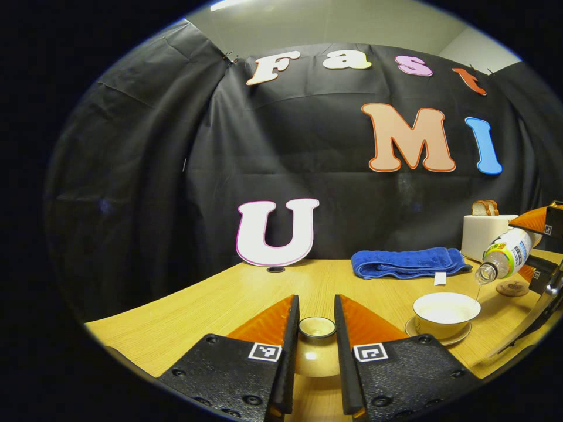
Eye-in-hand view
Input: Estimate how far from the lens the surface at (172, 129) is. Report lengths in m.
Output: 0.611
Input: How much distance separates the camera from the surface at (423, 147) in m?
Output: 0.533
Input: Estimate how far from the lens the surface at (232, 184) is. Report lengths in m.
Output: 0.779
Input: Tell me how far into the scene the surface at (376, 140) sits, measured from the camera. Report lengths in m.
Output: 0.588
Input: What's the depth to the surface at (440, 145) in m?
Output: 0.504
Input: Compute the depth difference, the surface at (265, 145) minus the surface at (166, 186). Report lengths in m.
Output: 0.189
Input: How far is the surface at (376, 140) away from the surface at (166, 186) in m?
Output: 0.807
